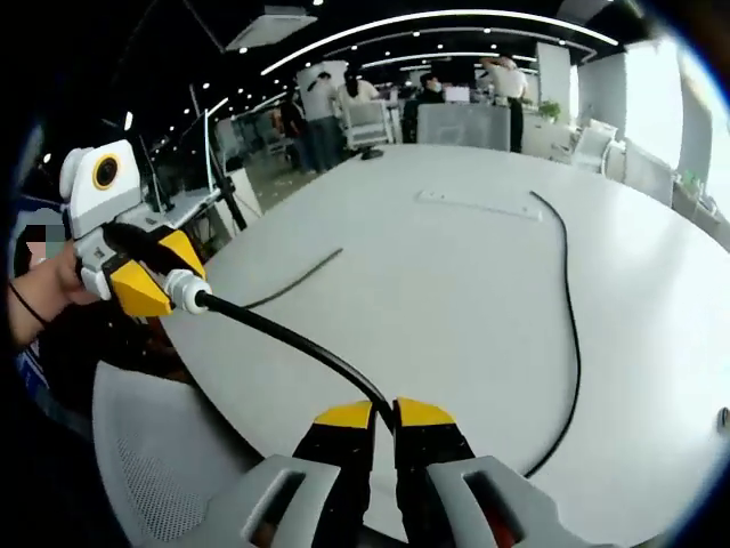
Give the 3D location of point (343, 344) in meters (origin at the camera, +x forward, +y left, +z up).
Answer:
(0.300, 0.041, -0.077)

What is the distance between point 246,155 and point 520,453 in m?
5.774

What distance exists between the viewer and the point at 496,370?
234 millimetres

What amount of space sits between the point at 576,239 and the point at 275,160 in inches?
207.48

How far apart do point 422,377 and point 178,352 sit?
436mm

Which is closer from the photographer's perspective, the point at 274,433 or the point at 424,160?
the point at 274,433

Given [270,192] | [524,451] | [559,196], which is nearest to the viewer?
[524,451]

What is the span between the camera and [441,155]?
829 millimetres

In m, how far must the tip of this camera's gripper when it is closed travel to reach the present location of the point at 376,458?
0.126

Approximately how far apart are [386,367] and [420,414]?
0.606ft

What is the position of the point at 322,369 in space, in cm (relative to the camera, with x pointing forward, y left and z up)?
(27.7, 6.5, -10.4)

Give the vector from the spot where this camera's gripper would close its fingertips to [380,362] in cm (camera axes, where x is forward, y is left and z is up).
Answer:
(14.7, -0.1, -3.0)

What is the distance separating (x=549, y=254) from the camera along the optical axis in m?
0.347

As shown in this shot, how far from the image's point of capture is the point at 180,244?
4.63 inches

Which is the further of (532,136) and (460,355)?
(532,136)

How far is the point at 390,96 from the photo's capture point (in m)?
2.762

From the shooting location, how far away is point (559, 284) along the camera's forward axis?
0.295m

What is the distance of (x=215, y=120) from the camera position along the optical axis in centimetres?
333.3

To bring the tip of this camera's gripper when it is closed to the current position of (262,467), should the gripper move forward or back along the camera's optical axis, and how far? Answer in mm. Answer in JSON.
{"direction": "back", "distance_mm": 78}

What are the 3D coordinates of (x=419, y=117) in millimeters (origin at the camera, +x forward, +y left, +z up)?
(962, -211, 814)

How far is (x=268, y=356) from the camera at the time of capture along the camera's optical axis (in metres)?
0.303

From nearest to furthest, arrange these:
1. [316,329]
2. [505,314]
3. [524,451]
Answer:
[524,451], [505,314], [316,329]

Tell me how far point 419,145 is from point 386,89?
2788 mm

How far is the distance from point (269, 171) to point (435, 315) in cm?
489.8

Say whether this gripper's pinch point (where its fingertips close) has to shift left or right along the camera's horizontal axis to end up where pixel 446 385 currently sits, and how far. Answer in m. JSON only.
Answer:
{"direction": "right", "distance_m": 0.072}

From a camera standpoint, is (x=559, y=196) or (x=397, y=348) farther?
(x=559, y=196)

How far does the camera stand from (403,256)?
16.07 inches
